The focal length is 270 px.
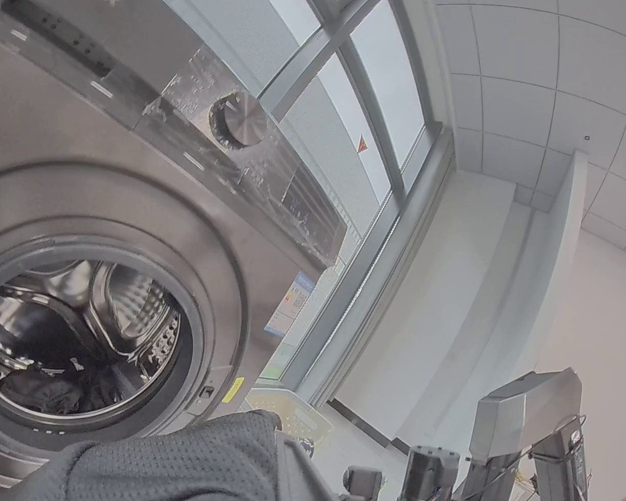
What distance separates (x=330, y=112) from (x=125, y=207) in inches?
59.86

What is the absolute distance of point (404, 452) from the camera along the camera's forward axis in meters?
2.033

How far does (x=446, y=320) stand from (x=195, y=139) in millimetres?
2631

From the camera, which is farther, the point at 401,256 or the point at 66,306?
the point at 401,256

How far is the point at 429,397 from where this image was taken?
222.4 cm

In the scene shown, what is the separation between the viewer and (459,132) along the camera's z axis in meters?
2.453

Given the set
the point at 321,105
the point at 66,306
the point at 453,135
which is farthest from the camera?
the point at 453,135

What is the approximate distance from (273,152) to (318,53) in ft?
3.765

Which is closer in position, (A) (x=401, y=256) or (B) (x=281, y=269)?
(B) (x=281, y=269)

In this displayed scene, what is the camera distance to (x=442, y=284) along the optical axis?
2.494m

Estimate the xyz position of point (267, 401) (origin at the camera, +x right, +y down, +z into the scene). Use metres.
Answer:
(-0.152, 0.548, 0.858)

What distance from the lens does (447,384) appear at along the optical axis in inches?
87.36

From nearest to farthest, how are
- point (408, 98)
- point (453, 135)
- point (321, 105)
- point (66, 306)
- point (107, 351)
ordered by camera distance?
point (66, 306), point (107, 351), point (321, 105), point (408, 98), point (453, 135)

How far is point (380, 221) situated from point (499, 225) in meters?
1.326

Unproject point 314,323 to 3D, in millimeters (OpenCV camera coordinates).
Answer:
(24, 607, 2175)

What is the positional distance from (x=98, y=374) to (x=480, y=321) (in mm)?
2860

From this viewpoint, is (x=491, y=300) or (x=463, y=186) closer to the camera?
(x=491, y=300)

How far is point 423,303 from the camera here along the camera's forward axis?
97.55 inches

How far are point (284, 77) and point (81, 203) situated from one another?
1211mm

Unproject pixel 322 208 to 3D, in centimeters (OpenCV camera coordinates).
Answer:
(1.5, -6.5, 42.0)

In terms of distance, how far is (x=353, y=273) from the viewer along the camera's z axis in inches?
88.57

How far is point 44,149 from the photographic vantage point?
141mm

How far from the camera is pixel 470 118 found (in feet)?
7.318
